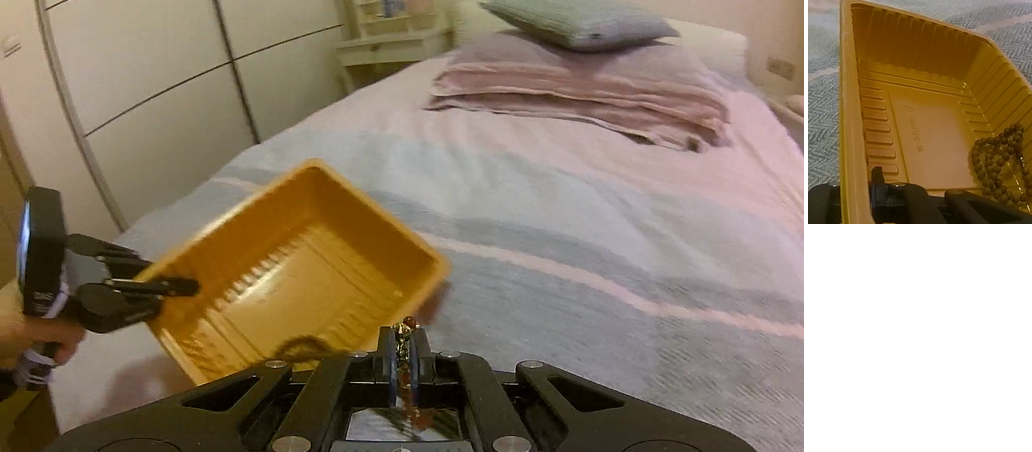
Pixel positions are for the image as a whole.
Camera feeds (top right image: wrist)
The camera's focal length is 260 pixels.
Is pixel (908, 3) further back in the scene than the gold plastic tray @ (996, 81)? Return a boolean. true
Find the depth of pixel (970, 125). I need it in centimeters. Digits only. 28.7
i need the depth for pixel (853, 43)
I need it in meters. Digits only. 0.207
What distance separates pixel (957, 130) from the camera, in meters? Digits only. 0.271
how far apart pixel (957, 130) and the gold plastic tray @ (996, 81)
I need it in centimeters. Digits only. 8.9
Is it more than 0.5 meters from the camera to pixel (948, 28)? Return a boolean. false
